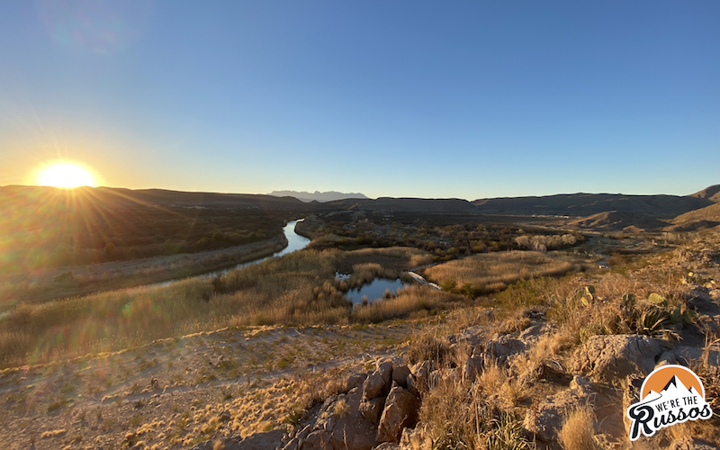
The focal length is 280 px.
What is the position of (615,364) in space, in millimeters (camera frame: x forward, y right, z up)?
(3549, 3191, -1750)

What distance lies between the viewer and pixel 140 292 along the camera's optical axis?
21.1m

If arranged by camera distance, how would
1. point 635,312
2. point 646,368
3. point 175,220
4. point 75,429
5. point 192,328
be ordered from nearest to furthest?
point 646,368, point 635,312, point 75,429, point 192,328, point 175,220

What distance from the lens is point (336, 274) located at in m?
28.6

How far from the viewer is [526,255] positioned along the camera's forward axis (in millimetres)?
32750

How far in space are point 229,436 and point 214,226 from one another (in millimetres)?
53552

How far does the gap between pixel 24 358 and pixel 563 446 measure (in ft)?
61.1

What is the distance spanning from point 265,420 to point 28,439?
20.0ft

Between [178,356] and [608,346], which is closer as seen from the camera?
[608,346]

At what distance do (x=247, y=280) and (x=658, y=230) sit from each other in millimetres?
71648

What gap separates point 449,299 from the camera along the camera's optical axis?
64.2 feet

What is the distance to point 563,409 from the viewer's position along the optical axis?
3.19 metres

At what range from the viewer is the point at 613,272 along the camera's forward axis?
19.9 meters

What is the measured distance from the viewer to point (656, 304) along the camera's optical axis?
4.75 metres

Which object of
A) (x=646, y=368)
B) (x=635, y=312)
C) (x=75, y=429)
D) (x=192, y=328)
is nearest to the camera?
(x=646, y=368)

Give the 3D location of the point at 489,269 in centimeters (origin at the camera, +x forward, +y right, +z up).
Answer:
(2659, 1210, -418)

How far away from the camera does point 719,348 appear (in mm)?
3592

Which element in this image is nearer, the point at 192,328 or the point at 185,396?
the point at 185,396

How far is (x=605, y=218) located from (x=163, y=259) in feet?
304

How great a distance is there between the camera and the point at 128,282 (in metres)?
25.8

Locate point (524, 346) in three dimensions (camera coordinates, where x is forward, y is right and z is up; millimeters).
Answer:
(5441, 3150, -2321)

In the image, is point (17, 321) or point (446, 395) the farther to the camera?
point (17, 321)

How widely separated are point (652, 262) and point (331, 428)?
93.3 feet
